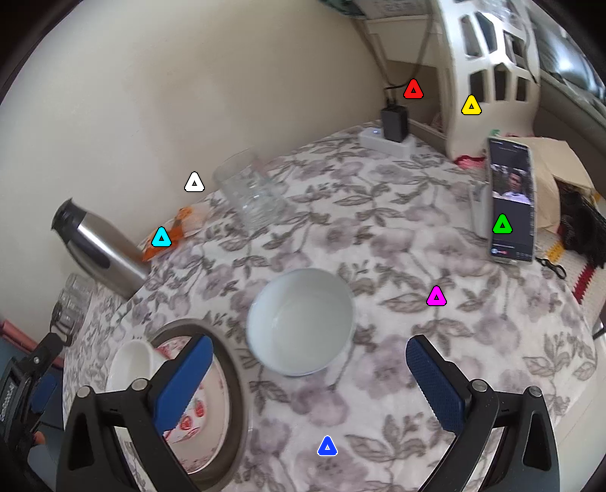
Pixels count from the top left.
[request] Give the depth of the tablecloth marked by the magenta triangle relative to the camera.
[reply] 238 mm
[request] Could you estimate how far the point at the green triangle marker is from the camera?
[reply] 210 mm
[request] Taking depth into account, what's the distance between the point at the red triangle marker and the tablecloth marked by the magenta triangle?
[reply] 593 mm
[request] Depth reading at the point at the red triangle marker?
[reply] 455 mm
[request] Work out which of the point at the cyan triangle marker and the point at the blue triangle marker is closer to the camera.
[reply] the point at the blue triangle marker
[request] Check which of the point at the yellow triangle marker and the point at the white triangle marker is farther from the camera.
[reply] the point at the white triangle marker
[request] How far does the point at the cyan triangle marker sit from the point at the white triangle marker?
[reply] 180 mm
